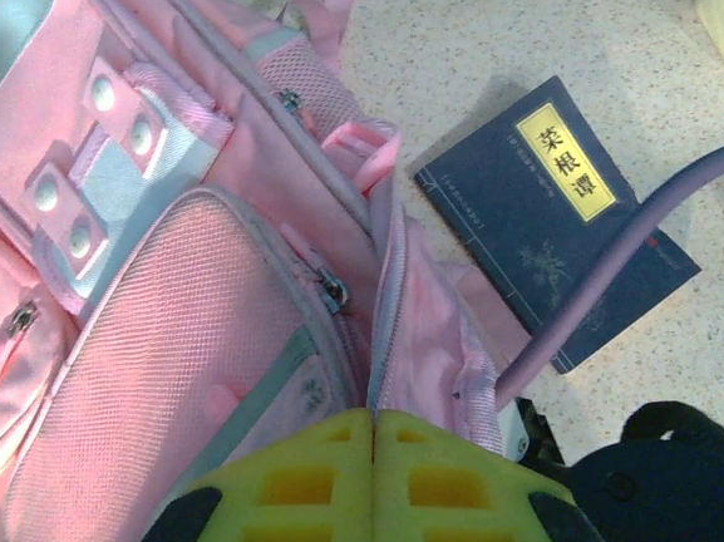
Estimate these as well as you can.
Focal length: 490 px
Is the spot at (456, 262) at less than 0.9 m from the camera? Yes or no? Yes.
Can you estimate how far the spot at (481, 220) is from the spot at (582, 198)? 0.081 m.
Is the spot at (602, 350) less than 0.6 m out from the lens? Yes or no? Yes.
